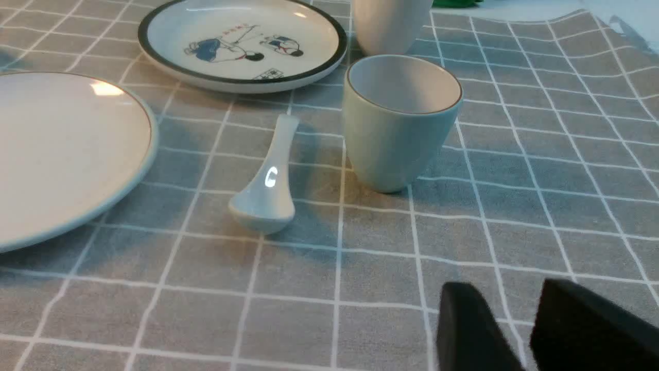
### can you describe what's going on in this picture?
some pale dishes, including plates, cups and a spoon, are set out on a grey cloth with a white grid pattern. the dark tips of a gripper poke in at the bottom right.

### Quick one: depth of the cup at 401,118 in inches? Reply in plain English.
Its depth is about 10.8 in.

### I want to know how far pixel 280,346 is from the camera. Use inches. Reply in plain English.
Depth: 9.5 in.

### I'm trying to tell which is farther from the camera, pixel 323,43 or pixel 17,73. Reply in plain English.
Looks like pixel 323,43.

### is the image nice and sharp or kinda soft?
it's a bit soft and grainy, though everything is still easy to make out.

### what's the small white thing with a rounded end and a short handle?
a white soup spoon

